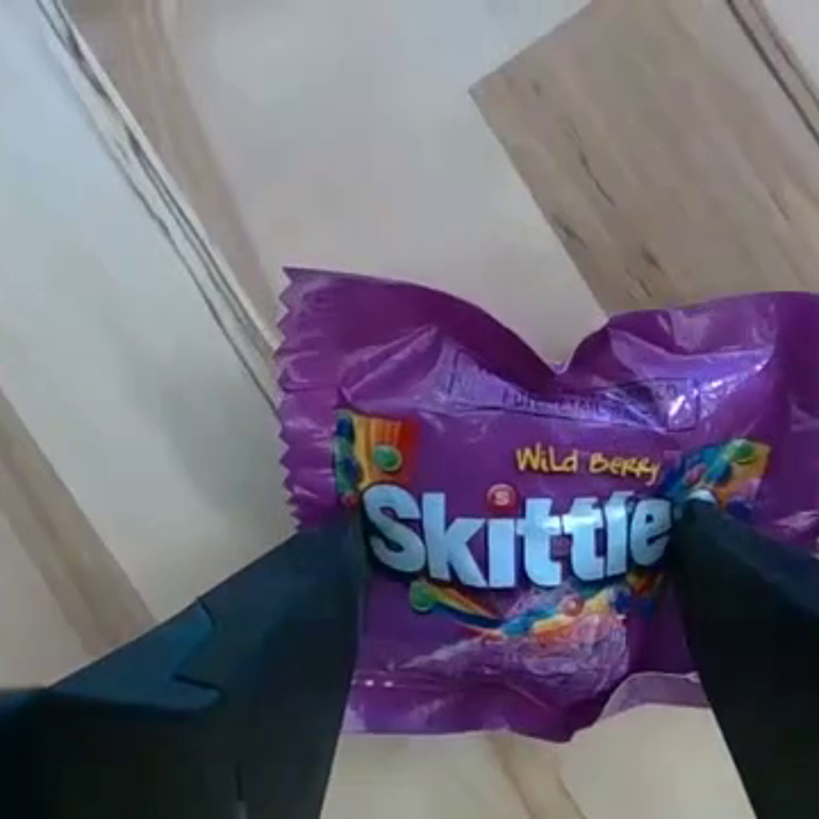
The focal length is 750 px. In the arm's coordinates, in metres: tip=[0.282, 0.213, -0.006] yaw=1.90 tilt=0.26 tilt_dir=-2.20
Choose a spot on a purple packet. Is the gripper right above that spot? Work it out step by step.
Purple packet: at (519, 467)
Where the gripper would land: (526, 537)
Offset right in the picture ~ -0.001 m
Offset up in the picture ~ 0.014 m
Picture right, in the arm's axes = (cos(yaw), sin(yaw)) = (cos(1.90), sin(1.90)) = (-0.323, 0.946)
Picture up, in the arm's axes = (-sin(yaw), cos(yaw)) = (-0.946, -0.323)
Move = offset right * picture right + offset up * picture up = -0.001 * (-0.323, 0.946) + 0.014 * (-0.946, -0.323) = (-0.013, -0.005) m
Target = tip + move = (0.282, 0.213) + (-0.013, -0.005) = (0.269, 0.208) m
Distance to move = sqrt((-0.013)**2 + (-0.005)**2) = 0.014 m
Lined up (within 0.02 m)? 0.014 < 0.02, so yes
